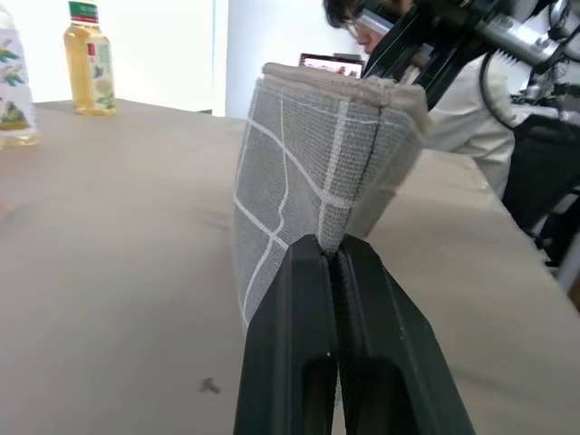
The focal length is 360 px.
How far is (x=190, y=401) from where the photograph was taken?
0.442 ft

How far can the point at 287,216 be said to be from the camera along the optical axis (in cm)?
12.9

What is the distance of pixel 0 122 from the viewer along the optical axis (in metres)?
0.398

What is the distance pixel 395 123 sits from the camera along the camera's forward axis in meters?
0.076

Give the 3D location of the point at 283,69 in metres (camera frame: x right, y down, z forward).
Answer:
(-0.003, -0.062, 0.147)

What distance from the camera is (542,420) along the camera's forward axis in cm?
14.7

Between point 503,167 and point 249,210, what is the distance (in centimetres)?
86.7

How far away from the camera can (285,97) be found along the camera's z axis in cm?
13.8

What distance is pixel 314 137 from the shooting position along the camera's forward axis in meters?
0.096

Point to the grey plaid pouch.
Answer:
(308, 182)

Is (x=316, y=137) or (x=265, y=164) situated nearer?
(x=316, y=137)

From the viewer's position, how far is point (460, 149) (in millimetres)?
852

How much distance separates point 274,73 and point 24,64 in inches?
15.62

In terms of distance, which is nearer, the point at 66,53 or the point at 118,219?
the point at 118,219

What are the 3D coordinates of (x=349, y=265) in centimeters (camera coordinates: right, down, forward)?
(1.2, 1.0, 7.5)

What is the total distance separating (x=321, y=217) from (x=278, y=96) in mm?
80

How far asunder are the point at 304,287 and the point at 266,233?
76 millimetres

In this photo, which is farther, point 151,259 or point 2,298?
point 151,259
